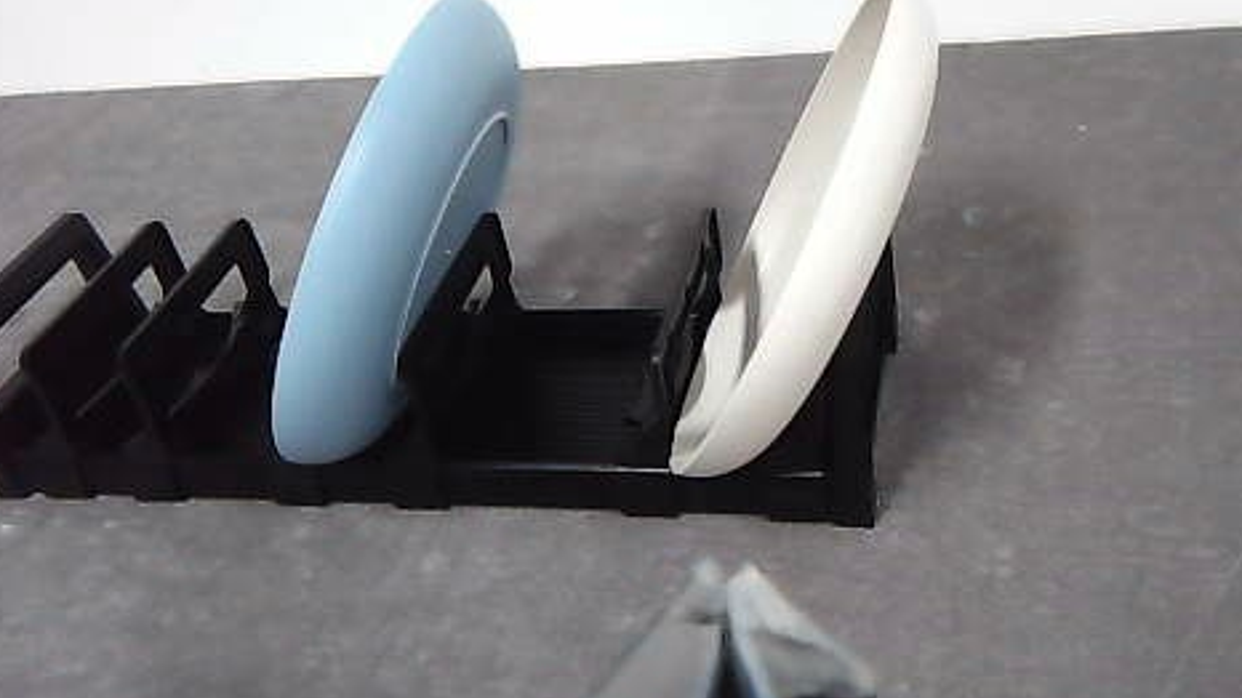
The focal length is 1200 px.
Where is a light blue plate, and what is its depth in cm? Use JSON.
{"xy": [425, 158], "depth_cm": 40.4}
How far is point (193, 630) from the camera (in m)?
0.470
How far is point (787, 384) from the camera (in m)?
0.377
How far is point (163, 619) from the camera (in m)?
0.476
